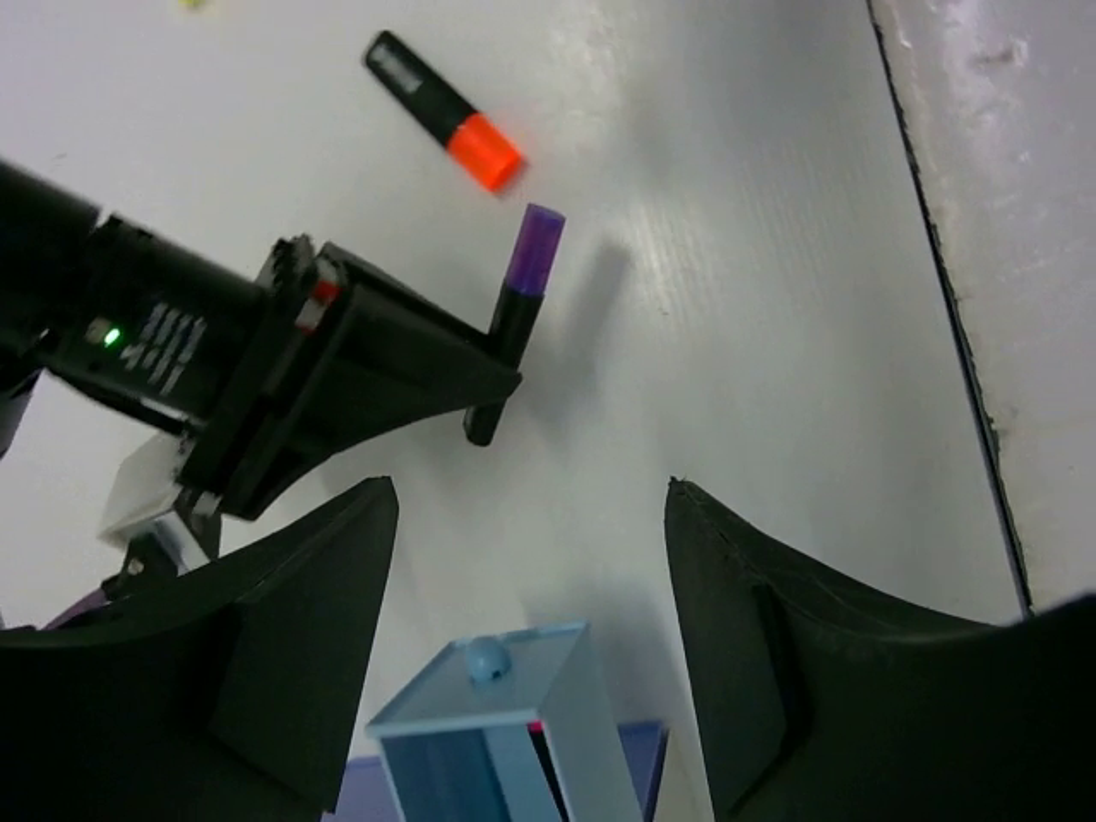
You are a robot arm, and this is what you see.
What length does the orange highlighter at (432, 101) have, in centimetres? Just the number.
10.6
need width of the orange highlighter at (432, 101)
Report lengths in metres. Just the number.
0.025
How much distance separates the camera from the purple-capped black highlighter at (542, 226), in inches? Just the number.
10.3
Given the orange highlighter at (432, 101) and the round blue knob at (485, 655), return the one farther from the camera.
orange highlighter
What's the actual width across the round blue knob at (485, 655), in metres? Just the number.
0.018
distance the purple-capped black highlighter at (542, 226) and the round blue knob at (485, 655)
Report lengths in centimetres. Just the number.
17.5
